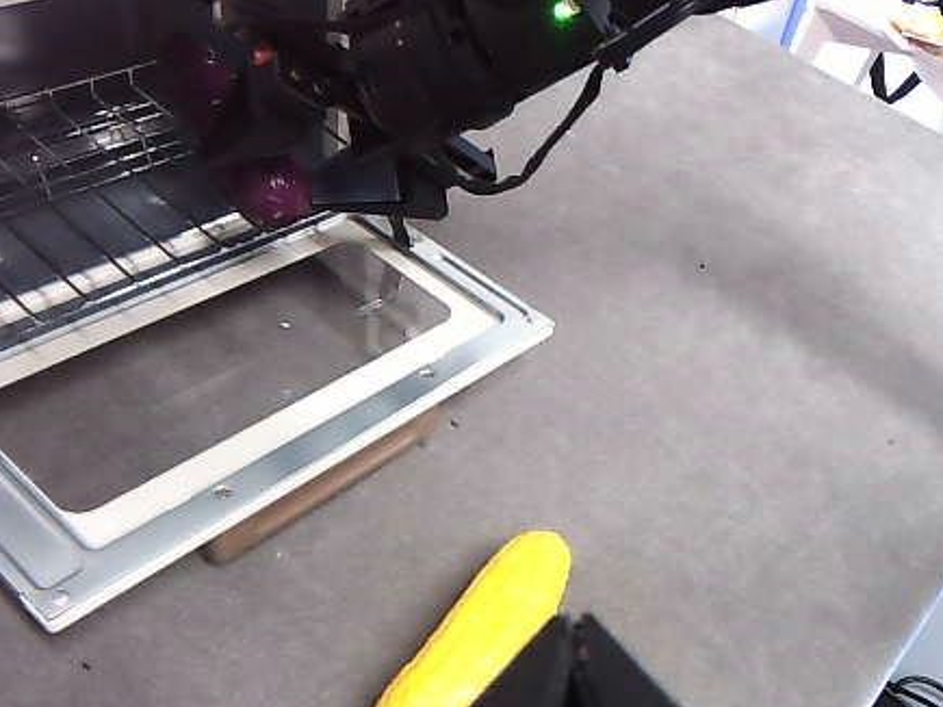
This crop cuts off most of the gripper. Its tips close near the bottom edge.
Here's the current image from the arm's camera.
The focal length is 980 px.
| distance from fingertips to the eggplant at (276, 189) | 44.0 centimetres |
